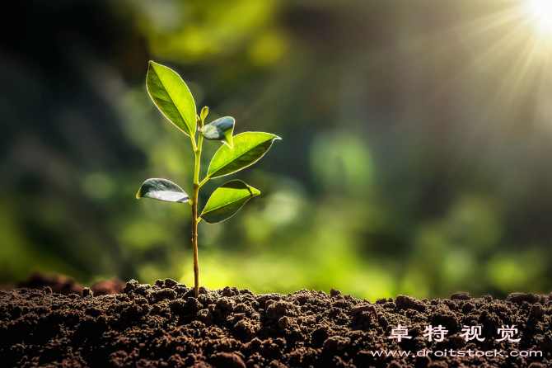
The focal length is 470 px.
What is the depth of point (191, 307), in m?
0.293
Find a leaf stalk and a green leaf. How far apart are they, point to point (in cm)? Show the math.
Leaf stalk: at (195, 211), depth ≈ 29.8 cm
Green leaf: at (171, 96), depth ≈ 29.2 cm
Gap in the image plane ≈ 7.3 cm
Depth gap = 29.8 - 29.2 = 0.6 cm
Total distance = sqrt(gap in the image plane^2 + depth gap^2) = sqrt(7.3^2 + 0.6^2) = 7.3 cm
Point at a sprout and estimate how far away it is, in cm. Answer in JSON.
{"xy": [220, 163], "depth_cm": 30.3}
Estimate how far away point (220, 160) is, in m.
0.303
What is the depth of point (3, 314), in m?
0.295
